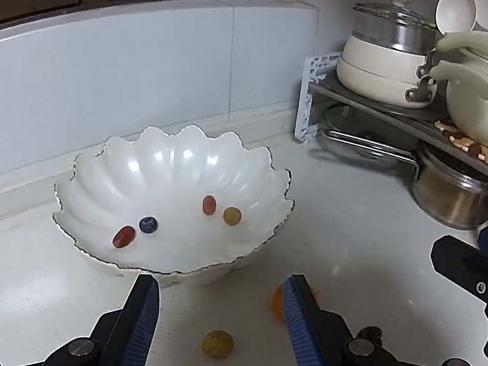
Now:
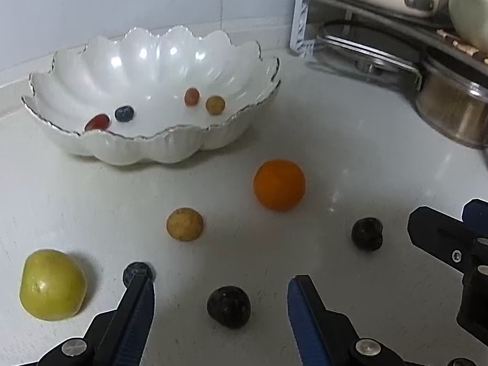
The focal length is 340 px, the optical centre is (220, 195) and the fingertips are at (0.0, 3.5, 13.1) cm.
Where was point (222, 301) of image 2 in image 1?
out of view
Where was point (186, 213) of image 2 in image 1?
[220, 336]
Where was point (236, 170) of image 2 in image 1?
[257, 287]
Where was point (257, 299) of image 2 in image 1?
out of view
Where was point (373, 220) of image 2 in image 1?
[374, 329]
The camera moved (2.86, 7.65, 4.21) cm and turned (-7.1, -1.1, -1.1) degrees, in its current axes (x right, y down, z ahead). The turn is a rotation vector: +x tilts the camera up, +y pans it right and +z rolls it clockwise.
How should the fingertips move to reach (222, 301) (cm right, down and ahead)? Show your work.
Match in image 1: out of view, so can't triangulate
Depth ≈ 20.5 cm
Right of the camera ≈ 0.1 cm
Down from the camera ≈ 6.6 cm
From the fingertips = (right, down, depth) - fingertips = (0.1, 6.6, 20.5) - (0.0, 3.5, 13.1) = (0.1, 3.1, 7.4) cm
If I closed now, would that point be between the fingertips? no
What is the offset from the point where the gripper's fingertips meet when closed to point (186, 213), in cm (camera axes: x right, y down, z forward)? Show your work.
Match in image 1: (220, 336)
Lens distortion: too large to triangulate
Depth ≈ 25.5 cm
Right of the camera = (x - centre x) · depth / focal length = (186 - 220) · 25.5 / 340 = -2.5 cm
Down from the camera = (y - centre y) · depth / focal length = (213 - 195) · 25.5 / 340 = 1.4 cm
From the fingertips = (right, down, depth) - fingertips = (-2.5, 1.4, 25.5) - (0.0, 3.5, 13.1) = (-2.5, -2.1, 12.4) cm
If I closed now, would that point be between the fingertips? no
